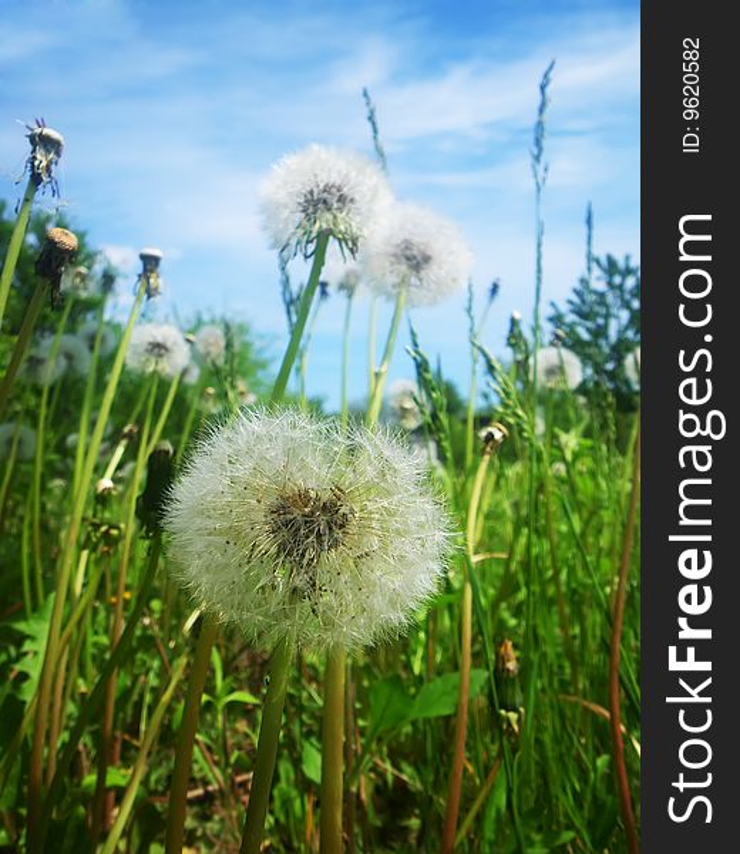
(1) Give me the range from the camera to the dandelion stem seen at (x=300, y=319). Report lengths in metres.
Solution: 0.414 metres
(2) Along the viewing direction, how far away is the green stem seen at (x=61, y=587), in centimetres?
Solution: 44.6 centimetres
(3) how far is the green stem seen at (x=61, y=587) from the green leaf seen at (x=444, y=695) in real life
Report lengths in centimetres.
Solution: 15.5 centimetres
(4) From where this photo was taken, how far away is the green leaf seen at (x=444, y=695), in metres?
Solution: 0.497 metres
